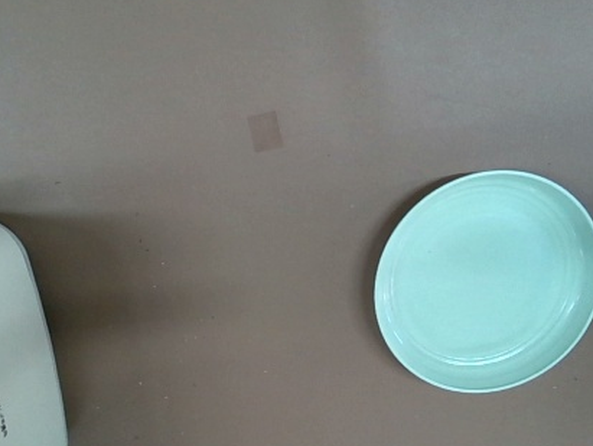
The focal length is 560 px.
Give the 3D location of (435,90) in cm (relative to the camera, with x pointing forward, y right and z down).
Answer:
(46.7, 11.2, -10.7)

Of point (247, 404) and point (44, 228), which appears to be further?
point (247, 404)

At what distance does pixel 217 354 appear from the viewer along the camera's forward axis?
0.497 meters

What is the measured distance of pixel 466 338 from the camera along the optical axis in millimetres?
505

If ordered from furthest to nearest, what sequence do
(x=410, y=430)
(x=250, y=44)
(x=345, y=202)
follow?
(x=410, y=430), (x=345, y=202), (x=250, y=44)

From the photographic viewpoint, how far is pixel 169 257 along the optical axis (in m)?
0.476

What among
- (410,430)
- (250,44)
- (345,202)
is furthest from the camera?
(410,430)

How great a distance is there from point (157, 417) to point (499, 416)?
32.6cm

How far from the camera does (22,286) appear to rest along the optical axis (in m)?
0.426

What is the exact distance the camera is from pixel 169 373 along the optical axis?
0.497 metres

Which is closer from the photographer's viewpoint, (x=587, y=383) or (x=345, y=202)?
(x=345, y=202)

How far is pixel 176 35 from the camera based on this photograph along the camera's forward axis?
1.450 ft

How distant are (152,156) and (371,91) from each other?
186 mm

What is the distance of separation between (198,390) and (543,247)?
0.332 metres

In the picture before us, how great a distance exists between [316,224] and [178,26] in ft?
0.632

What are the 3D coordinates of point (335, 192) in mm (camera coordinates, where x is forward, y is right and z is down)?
(477, 32, -25)

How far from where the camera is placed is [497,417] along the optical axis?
53.3 cm

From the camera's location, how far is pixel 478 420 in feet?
1.746

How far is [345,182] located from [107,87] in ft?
0.680

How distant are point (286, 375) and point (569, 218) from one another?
281 millimetres

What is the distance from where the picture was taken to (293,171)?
47.1 cm

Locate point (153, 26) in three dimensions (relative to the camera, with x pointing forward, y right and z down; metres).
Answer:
(0.439, -0.111, -0.152)

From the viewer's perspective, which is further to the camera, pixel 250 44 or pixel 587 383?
pixel 587 383
